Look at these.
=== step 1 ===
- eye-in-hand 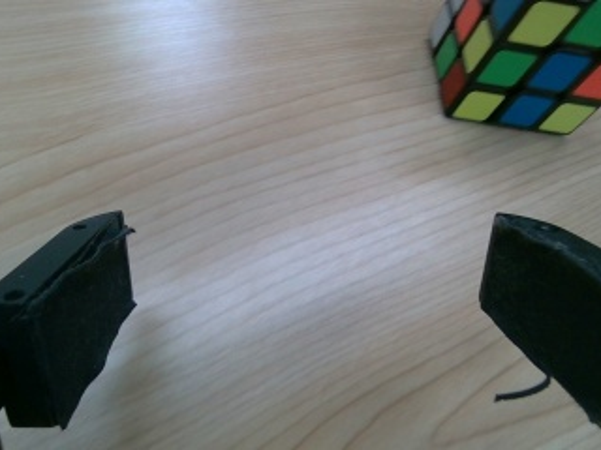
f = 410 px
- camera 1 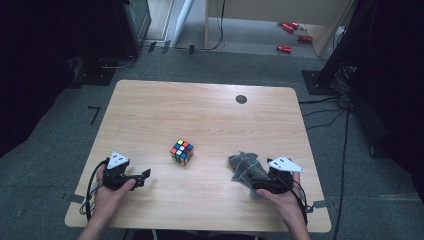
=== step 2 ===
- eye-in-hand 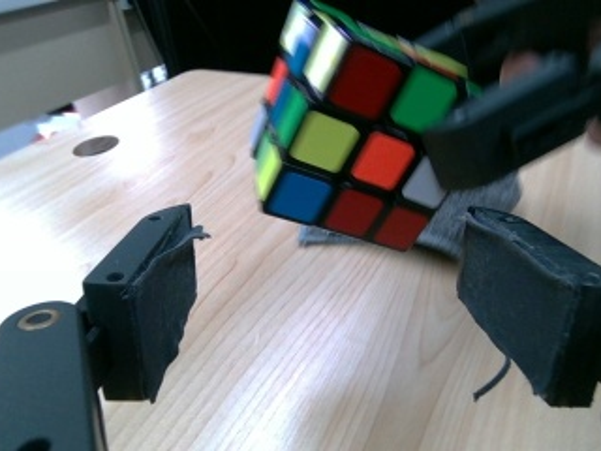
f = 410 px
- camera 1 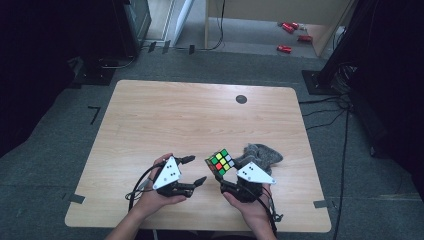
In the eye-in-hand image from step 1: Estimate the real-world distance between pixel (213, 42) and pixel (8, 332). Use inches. 6.1 inches
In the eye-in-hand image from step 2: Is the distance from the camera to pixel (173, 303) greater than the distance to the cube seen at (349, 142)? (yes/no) No
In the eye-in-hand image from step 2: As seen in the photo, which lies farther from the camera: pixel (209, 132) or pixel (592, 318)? Pixel (209, 132)
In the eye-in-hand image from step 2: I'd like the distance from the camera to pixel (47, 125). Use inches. 76.2 inches
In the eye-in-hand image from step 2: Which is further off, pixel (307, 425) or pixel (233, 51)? Pixel (233, 51)
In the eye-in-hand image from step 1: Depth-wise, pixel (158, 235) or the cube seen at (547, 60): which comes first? Pixel (158, 235)
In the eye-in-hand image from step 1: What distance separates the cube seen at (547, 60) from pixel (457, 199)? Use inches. 2.3 inches
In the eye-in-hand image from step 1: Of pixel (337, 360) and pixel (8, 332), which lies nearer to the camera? Pixel (8, 332)
